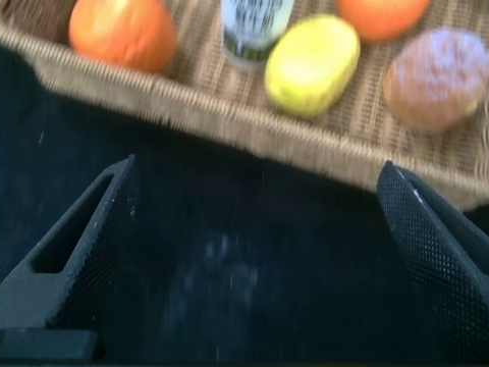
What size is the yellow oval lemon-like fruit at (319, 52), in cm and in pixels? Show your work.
Actual size ≈ 7.6 cm
Edges: (282, 109), (341, 20)
Apparent size = √((341 - 282)² + (109 - 20)²) = 107 px
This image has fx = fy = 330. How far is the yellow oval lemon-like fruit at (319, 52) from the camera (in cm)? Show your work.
Distance = focal length × actual size / apparent size = 330 × 7.6 / 107 = 23.4 cm
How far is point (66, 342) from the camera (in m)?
0.06
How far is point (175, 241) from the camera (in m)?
0.27
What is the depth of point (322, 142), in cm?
21.7
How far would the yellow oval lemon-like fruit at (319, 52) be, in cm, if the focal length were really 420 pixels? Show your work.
Distance = focal length × actual size / apparent size = 420 × 7.6 / 107 = 29.8 cm
